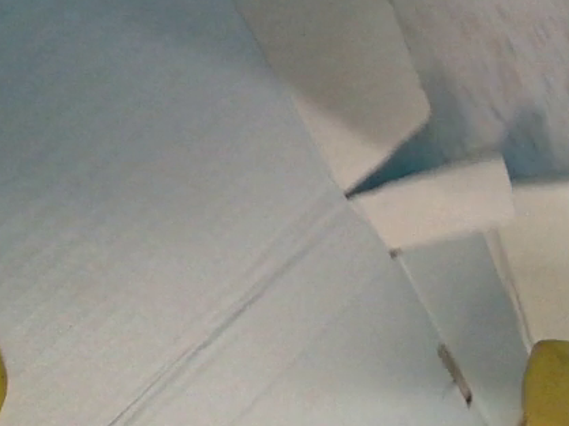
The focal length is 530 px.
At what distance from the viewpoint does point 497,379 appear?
20.6cm

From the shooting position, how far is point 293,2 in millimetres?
101

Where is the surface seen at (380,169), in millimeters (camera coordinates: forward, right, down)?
(131, 23, -11)

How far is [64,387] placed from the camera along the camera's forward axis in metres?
0.106

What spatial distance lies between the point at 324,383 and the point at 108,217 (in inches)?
3.26

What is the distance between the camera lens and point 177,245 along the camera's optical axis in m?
0.107

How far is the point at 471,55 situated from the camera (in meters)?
0.134

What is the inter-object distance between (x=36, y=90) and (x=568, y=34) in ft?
0.472

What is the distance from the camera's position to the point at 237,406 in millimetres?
135

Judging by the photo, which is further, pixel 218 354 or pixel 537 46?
pixel 537 46

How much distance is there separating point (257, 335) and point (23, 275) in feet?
0.188

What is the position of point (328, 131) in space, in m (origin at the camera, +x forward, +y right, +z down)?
(0.118, 0.010, -0.018)

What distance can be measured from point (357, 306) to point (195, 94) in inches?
3.02

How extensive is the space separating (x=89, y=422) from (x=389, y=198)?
86 millimetres

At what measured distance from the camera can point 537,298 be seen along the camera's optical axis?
19.4cm

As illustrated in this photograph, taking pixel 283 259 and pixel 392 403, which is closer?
pixel 283 259

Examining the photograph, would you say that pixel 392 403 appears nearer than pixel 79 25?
No

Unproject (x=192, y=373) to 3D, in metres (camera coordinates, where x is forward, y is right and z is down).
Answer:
(0.123, -0.021, 0.036)

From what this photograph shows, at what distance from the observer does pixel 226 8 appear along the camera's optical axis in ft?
0.307

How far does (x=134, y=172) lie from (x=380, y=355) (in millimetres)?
98

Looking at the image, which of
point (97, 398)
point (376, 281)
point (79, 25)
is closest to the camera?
point (79, 25)

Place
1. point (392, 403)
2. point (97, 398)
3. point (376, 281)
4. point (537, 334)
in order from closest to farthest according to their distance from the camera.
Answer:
point (97, 398)
point (376, 281)
point (392, 403)
point (537, 334)

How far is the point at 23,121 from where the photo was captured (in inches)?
3.24
